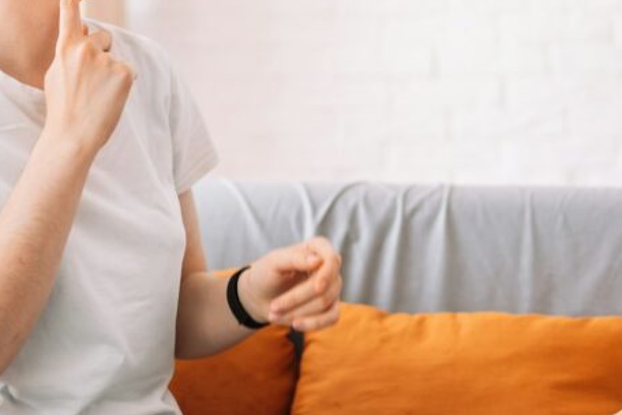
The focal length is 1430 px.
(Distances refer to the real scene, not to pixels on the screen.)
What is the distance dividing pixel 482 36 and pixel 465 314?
3.92ft

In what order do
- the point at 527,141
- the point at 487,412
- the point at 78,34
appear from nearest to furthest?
1. the point at 78,34
2. the point at 487,412
3. the point at 527,141

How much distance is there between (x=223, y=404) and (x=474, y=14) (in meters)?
1.42

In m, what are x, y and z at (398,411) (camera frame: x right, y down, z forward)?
(0.14, 0.31, 2.22)

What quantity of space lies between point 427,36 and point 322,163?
0.40 metres

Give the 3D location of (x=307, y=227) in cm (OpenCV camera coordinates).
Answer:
(-1, 3, 246)

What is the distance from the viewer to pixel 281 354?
234 cm

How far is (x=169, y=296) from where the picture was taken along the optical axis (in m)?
1.88

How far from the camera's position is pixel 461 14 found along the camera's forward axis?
11.0 feet

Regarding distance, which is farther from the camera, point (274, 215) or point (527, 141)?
point (527, 141)

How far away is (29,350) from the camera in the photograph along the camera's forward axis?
1757 mm

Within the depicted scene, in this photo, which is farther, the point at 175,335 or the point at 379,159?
the point at 379,159

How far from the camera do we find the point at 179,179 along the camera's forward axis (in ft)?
6.68

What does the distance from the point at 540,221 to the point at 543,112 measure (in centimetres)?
97

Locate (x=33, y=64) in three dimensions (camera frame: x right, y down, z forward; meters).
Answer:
(-0.36, -0.19, 1.86)

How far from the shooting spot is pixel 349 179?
11.4 feet

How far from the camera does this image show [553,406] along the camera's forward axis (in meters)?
2.20

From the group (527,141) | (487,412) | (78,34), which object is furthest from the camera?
(527,141)

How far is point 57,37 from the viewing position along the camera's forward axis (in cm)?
186

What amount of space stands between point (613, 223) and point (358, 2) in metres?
1.20

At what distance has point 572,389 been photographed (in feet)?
7.25

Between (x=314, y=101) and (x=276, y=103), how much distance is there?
10 centimetres
